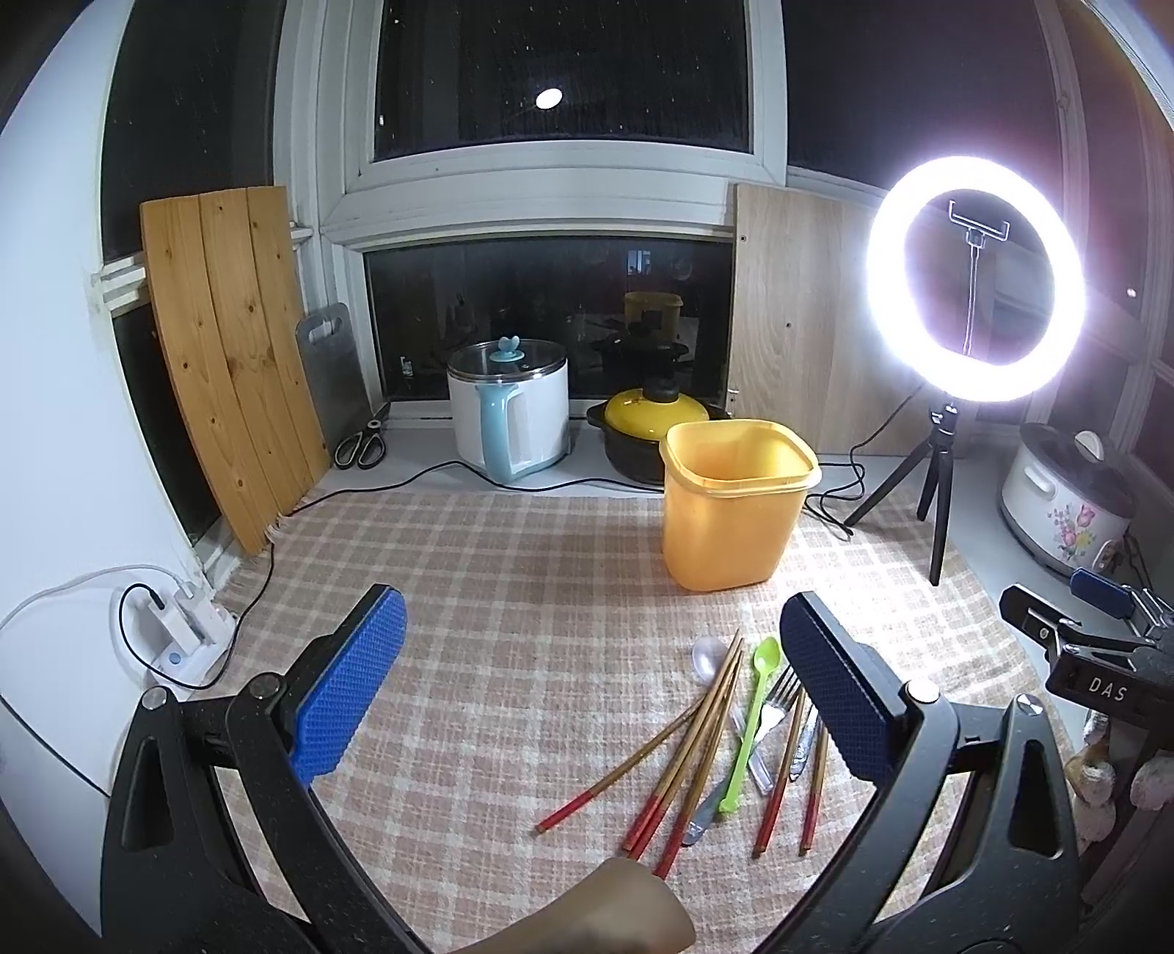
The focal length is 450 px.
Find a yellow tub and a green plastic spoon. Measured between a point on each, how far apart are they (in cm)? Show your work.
Yellow tub: pixel (760, 492), depth: about 35.9 cm
Green plastic spoon: pixel (768, 654), depth: about 36.1 cm
Offset across the image: about 15.0 cm
Depth offset = 36.1 - 35.9 = 0.2 cm
Total distance = sqrt(offset across the image^2 + depth offset^2) = sqrt(15.0^2 + 0.2^2) = 15.0 cm
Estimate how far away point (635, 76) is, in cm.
48.6
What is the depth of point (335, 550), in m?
0.48
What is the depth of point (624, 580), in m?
0.46
